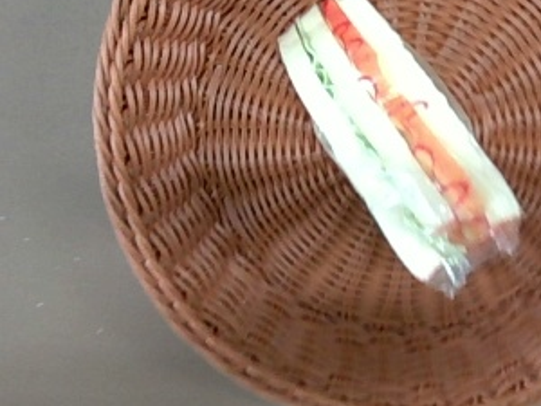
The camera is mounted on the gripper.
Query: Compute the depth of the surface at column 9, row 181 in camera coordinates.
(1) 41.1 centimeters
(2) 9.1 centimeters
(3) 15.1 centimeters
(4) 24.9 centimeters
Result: (1)
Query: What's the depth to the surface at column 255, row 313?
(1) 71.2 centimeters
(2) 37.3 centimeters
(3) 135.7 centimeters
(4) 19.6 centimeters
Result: (2)
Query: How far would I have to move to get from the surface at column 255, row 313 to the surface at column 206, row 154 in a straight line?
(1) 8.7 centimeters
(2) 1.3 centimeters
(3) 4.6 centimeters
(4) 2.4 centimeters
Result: (1)
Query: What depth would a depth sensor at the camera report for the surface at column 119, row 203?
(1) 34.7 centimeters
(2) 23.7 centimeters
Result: (1)
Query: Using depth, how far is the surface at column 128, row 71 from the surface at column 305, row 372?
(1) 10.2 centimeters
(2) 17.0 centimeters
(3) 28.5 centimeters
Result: (2)
